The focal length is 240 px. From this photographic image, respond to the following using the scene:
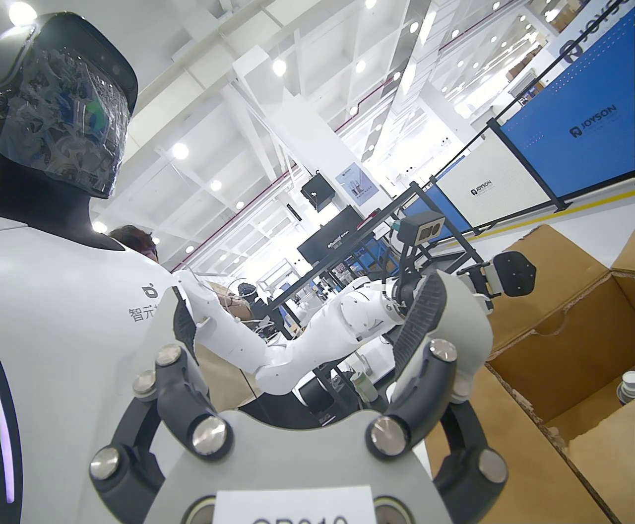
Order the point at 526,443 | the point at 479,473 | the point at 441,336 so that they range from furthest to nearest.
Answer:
the point at 526,443 > the point at 441,336 > the point at 479,473

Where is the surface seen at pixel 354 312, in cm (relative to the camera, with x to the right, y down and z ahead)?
(8.4, 10.1, 43.5)

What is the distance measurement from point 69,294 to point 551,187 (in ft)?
10.70

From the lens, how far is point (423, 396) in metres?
0.06

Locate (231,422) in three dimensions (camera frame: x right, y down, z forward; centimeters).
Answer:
(-1.9, 4.1, 5.9)

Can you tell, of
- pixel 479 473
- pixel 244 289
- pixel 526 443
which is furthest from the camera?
pixel 244 289

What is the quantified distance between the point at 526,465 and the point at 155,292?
1.450ft

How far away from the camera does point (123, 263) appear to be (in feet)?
0.96

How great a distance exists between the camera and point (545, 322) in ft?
1.06

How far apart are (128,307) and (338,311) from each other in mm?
329

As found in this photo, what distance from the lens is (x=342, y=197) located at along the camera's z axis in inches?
162.20

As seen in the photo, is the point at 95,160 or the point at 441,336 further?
the point at 95,160

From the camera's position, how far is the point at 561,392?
0.33 m

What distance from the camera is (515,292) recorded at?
285 mm

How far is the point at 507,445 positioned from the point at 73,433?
39.8 centimetres

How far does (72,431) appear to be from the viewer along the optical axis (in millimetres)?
172

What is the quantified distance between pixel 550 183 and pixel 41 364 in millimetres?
3272

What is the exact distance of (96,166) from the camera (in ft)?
0.93

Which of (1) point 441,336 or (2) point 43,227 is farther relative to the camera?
(2) point 43,227

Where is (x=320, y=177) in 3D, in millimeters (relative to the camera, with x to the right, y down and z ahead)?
(221, -1365, 4172)

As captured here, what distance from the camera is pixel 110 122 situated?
291 millimetres

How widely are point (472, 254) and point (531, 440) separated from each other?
0.77 metres
